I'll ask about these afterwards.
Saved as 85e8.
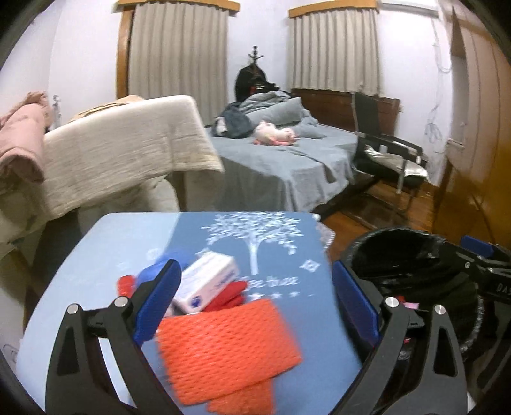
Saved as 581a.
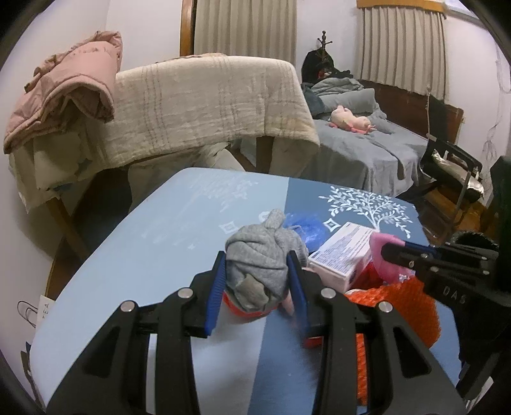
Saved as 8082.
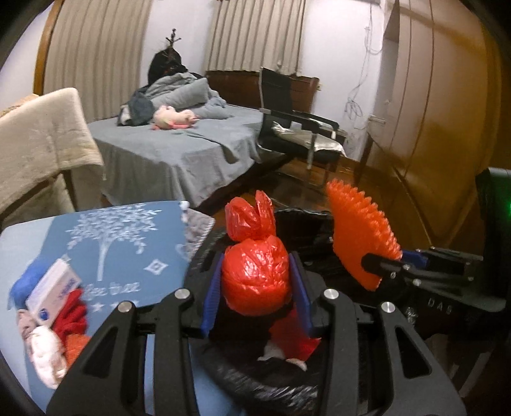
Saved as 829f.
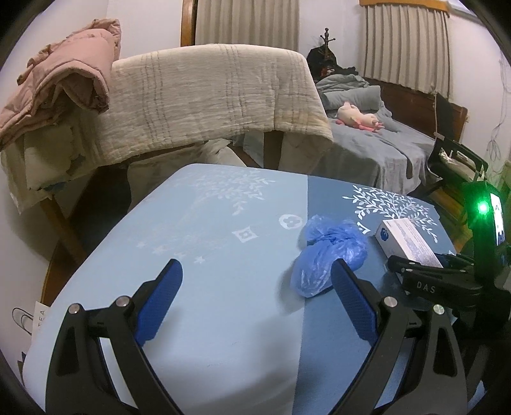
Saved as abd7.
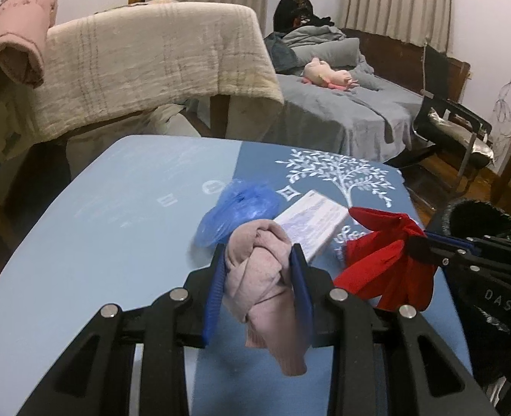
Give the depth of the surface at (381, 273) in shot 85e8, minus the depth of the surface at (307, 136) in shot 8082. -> -32.1 in.
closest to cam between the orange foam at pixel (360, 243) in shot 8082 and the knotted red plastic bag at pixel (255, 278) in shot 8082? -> The knotted red plastic bag.
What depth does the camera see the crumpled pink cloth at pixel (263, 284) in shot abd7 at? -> 4.1 in.
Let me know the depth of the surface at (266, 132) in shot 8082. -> 50.2 in.
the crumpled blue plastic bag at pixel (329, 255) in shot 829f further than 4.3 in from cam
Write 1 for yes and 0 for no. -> 1
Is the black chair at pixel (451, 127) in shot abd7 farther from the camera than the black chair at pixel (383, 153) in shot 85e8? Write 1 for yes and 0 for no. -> 0
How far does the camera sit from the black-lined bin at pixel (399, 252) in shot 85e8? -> 14.8 in.
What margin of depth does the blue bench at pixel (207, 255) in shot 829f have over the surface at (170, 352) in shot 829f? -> 3.8 in.
